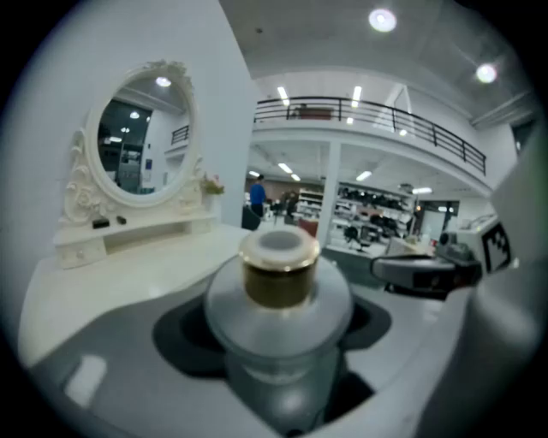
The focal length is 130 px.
Depth comparison of the point at (181, 153) and the point at (289, 112): the farther is the point at (289, 112).
The distance from the camera to the point at (343, 162) is 3.35 metres.
Relative to the camera, the point at (367, 192) sits at a depth of 2.49 metres.
The distance between the camera and the point at (385, 239) comes out to 2.36 metres.
The scene depth at the point at (288, 181) is 5.03 metres.
The direct distance between the point at (181, 153) and the point at (288, 181) works out to 4.74 metres.
From the lens, the point at (290, 129) is about 2.58 metres away.
